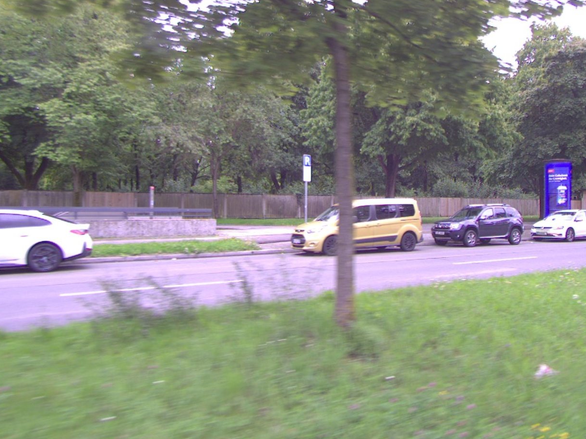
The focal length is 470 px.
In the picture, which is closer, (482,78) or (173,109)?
(482,78)

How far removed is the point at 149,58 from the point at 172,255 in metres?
10.6

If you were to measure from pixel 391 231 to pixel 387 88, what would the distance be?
11489 mm

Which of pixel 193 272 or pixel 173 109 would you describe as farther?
pixel 173 109

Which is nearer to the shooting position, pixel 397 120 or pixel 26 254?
pixel 26 254

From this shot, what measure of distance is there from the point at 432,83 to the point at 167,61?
2446 millimetres

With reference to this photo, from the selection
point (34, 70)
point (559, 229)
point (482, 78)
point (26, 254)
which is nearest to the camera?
point (482, 78)

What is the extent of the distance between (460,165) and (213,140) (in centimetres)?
5022

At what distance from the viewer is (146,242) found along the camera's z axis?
15180mm

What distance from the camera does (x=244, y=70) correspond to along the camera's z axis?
390 centimetres

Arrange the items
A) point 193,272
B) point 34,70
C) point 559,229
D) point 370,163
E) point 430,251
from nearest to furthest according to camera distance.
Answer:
point 193,272 → point 430,251 → point 559,229 → point 34,70 → point 370,163

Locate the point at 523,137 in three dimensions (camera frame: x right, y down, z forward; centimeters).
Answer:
(1524, -518, 2996)

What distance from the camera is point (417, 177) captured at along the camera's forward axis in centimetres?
7136

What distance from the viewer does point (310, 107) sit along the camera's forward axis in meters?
26.0

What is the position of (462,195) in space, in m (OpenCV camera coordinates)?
(17.33, -2.30, 46.92)

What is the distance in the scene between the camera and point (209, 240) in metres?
15.9

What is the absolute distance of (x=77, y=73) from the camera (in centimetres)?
2295

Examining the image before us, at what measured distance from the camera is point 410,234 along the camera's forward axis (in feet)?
53.9

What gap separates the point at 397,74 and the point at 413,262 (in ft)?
23.9

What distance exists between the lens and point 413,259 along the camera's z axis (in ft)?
39.5

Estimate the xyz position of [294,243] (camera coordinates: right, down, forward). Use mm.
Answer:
(83, 758, 15606)

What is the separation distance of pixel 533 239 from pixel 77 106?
21803mm

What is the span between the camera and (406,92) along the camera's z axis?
4.64 meters
